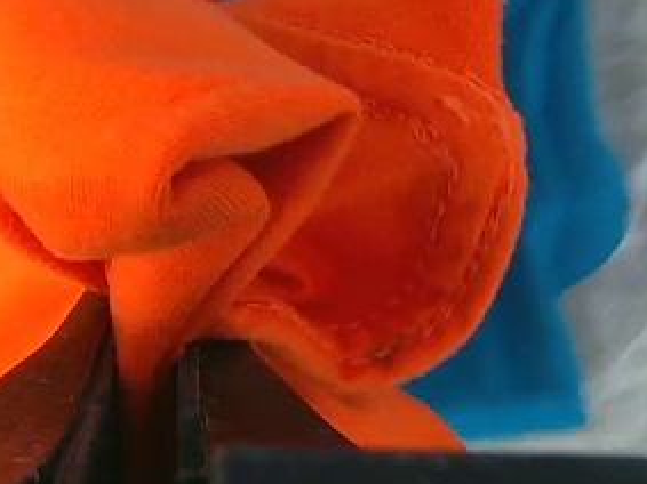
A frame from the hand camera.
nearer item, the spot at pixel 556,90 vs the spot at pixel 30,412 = spot at pixel 30,412
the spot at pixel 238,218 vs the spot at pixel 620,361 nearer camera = spot at pixel 238,218
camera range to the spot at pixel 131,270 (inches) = 4.3
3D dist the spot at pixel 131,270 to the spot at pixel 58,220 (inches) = 0.4
